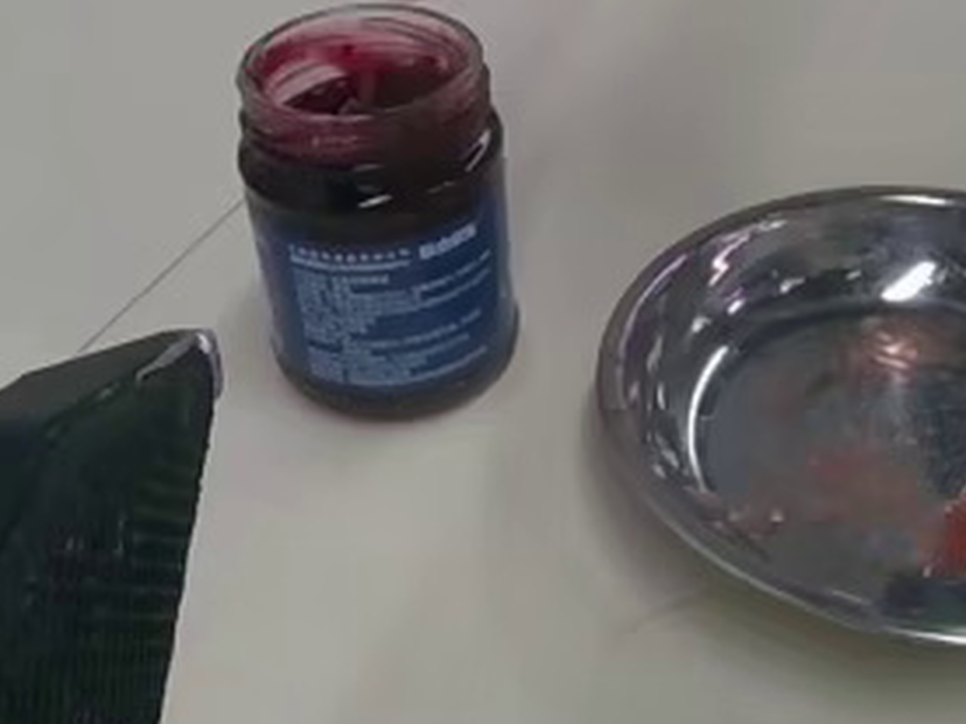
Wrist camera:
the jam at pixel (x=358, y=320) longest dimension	9.0 cm.
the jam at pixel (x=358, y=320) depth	29.1 cm.
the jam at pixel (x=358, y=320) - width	5.1 cm.
